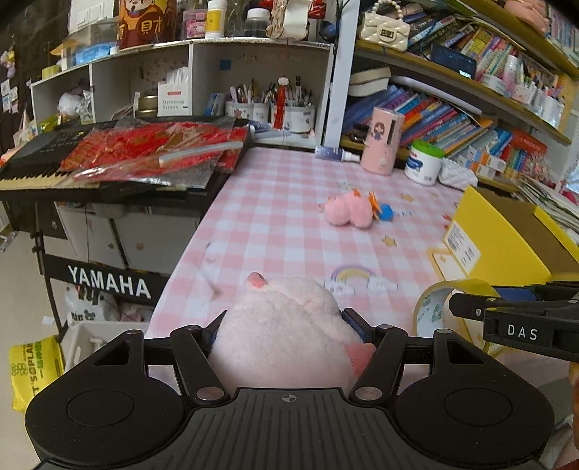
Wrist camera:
How far does the camera sit from the spot at [457, 176]? Report lengths in cm. Answer: 62.1 cm.
What's the range from the camera to the spot at [103, 327]? Report lengths in cm. Answer: 82.3 cm.
At what distance from the camera does the spot at [256, 307] appear? Report lengths in cm. Answer: 10.3 cm.
The spot at [417, 221] or the spot at [163, 228]: which one is farther away from the camera? Answer: The spot at [163, 228].
At what distance from the camera does the spot at [447, 132] appear? Report lengths in cm. Answer: 68.4 cm.
What's the depth to the spot at [193, 221]? Report lengths in cm. Answer: 93.2 cm.
how far the spot at [256, 307] from the spot at [417, 221]
Report lengths in cm. Answer: 45.5 cm.
Estimate how far the spot at [193, 221] lies from the spot at [447, 132] in the physical scene. Report lengths in cm. Answer: 91.3 cm.
